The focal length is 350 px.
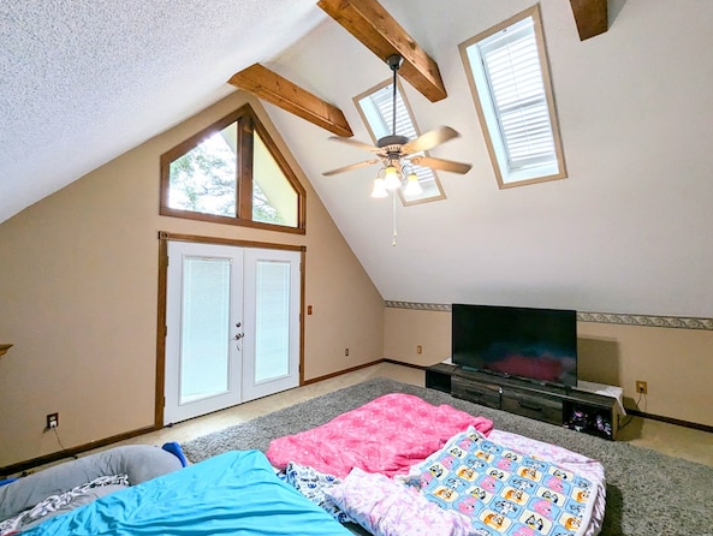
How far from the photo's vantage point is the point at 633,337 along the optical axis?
12.7ft

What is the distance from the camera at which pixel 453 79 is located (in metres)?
2.82

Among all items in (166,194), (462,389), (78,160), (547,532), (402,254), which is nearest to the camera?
(547,532)

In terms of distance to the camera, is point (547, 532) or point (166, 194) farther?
point (166, 194)

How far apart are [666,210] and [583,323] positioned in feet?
5.70

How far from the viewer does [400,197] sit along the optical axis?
13.5 feet

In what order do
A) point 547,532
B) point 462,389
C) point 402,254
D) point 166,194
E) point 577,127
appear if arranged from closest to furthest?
1. point 547,532
2. point 577,127
3. point 166,194
4. point 462,389
5. point 402,254

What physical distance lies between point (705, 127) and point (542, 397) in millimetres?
2626

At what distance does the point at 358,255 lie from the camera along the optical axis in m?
5.44

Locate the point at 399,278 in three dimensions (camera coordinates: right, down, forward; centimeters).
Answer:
(66, 16, 537)

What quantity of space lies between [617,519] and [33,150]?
11.6 feet

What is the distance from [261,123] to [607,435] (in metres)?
4.86

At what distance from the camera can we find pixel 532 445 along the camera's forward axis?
2610 millimetres

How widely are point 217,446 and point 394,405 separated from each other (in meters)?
1.57

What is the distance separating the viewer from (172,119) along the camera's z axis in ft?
9.43

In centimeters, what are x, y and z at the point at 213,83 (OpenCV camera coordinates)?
(-98, -126, 238)

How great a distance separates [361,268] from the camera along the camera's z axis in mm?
5620

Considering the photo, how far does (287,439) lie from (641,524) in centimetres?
222

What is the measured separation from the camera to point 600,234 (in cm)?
333

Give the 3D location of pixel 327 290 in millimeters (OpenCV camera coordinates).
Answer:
(-417, 319, 5045)

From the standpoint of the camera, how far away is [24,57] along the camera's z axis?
724mm

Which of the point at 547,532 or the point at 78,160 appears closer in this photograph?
the point at 547,532

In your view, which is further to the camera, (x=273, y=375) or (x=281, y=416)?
(x=273, y=375)
